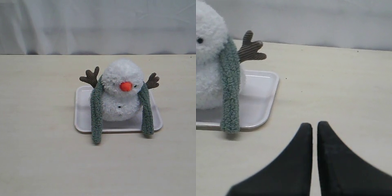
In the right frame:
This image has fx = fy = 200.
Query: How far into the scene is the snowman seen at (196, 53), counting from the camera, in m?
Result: The snowman seen at (196, 53) sits about 0.305 metres away.
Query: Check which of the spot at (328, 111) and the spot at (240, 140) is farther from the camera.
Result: The spot at (328, 111), it's more distant.
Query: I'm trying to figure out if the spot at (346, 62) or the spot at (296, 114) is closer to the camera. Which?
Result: The spot at (296, 114), by the look of it.
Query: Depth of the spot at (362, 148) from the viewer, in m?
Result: It's about 0.340 metres away.
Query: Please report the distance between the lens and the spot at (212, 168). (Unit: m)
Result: Roughly 0.304 metres.
